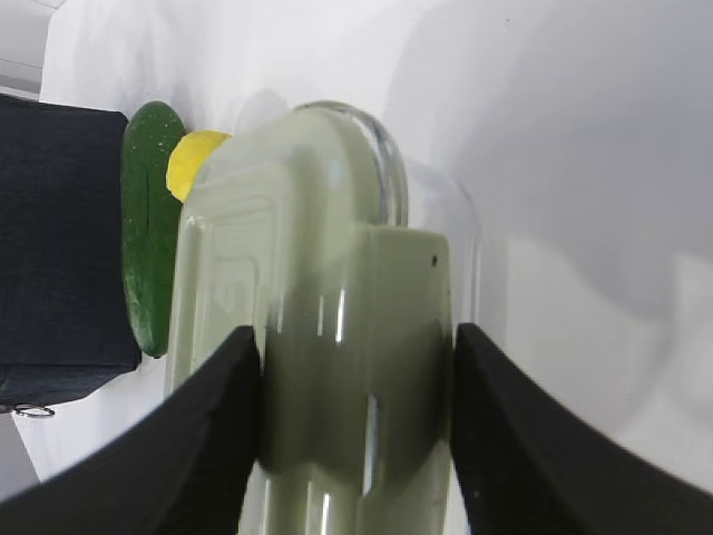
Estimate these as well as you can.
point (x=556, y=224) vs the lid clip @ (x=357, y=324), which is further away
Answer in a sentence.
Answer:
Depth comparison of point (x=556, y=224) and the lid clip @ (x=357, y=324): the farther is point (x=556, y=224).
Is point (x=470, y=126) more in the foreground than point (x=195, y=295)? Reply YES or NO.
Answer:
NO
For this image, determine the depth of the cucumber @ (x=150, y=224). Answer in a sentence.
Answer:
Relative to the camera, the cucumber @ (x=150, y=224) sits at a depth of 36.1 cm.
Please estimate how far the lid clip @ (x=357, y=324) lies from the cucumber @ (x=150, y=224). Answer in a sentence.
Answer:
The estimated distance from the cucumber @ (x=150, y=224) to the lid clip @ (x=357, y=324) is 29.6 cm.
